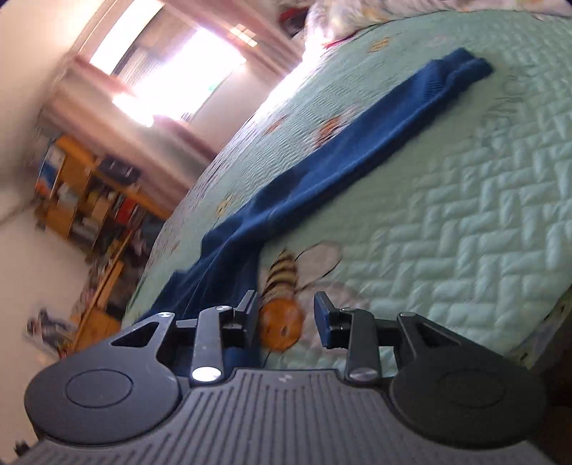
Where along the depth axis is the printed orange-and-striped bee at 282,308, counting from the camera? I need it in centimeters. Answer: roughly 21.5cm
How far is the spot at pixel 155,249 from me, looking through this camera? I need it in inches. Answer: roughly 58.6in
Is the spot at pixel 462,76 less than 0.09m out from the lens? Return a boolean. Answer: false
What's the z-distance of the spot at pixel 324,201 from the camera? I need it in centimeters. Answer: roughly 26.7cm
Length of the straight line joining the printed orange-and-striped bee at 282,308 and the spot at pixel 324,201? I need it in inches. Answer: roughly 4.5in
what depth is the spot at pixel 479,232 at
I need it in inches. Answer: roughly 4.9in
